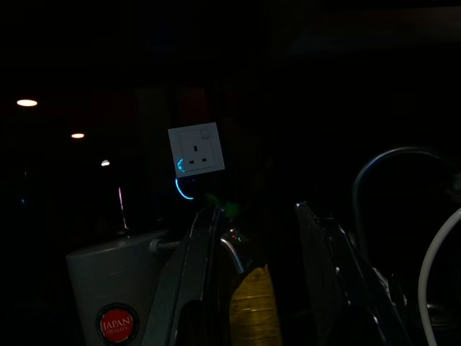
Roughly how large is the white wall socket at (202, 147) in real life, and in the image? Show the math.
True size ≈ 8.4 cm
Edges: (172, 153), (220, 144)
Size in pixels = √((220 − 172)² + (153 − 144)²) = 49 px
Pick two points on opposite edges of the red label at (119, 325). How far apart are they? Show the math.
True size ≈ 3.8 cm
Edges: (100, 325), (133, 325)
Size in pixels = 133 − 100 = 33 px
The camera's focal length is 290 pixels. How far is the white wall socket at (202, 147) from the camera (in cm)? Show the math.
Depth = focal length × true size ÷ size in pixels = 290 × 8.4 ÷ 49 = 49.7 cm
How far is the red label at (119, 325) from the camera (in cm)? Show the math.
Depth = focal length × true size ÷ size in pixels = 290 × 3.8 ÷ 33 = 33.4 cm
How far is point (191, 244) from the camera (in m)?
0.081
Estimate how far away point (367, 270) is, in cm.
7.1
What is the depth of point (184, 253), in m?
0.078
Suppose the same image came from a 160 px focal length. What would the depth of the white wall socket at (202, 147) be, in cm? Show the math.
Depth = focal length × true size ÷ size in pixels = 160 × 8.4 ÷ 49 = 27.4 cm
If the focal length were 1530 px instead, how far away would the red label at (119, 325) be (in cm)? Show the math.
Depth = focal length × true size ÷ size in pixels = 1530 × 3.8 ÷ 33 = 176.2 cm
